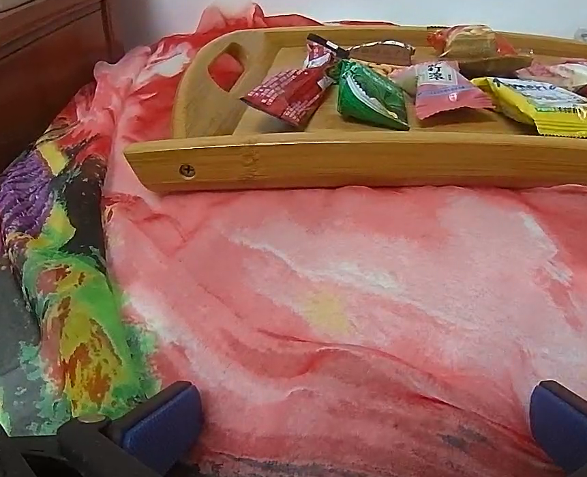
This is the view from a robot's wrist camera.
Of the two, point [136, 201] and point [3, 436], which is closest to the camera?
point [3, 436]
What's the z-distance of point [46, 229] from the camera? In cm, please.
approx. 25.0 centimetres
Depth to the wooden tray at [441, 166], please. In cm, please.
approx. 22.7 centimetres
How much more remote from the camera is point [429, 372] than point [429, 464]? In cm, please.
approx. 2.6 centimetres
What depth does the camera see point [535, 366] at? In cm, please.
approx. 15.2 centimetres
